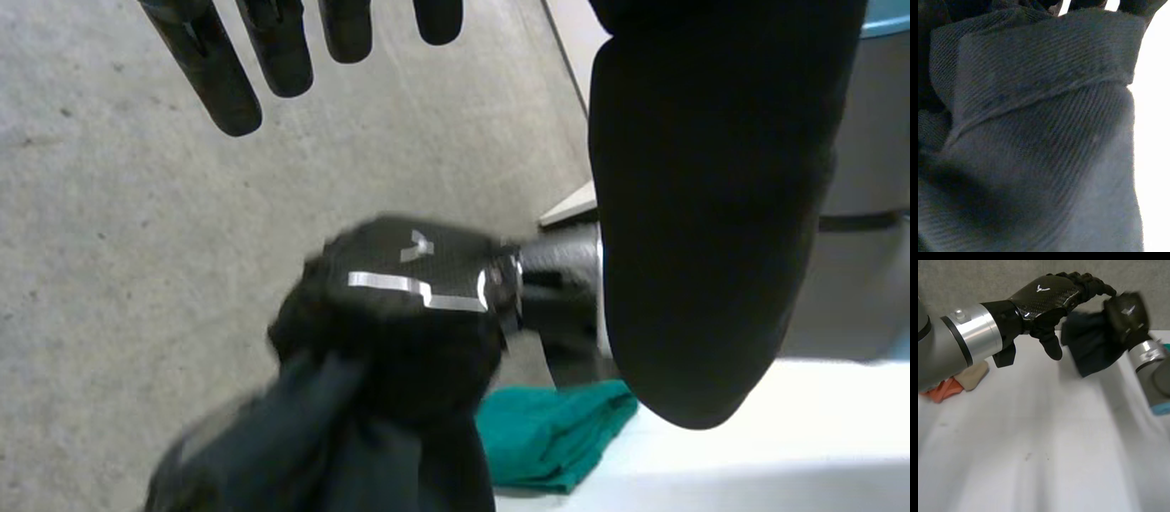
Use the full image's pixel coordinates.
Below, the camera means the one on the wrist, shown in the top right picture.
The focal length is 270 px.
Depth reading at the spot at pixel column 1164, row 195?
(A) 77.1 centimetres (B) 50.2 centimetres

(B)

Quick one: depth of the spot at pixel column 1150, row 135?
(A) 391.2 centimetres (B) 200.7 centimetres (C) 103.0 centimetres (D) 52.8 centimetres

(D)

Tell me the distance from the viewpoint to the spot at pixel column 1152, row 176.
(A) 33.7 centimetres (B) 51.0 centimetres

(B)

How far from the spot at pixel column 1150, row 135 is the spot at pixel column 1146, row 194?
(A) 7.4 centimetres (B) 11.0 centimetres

(B)

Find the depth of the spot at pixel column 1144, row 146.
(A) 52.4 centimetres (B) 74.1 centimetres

(A)

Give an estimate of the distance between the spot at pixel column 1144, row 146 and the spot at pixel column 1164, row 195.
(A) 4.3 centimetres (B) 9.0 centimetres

(B)

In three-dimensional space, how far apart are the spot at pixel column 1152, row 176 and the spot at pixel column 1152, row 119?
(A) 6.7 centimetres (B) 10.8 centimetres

(B)

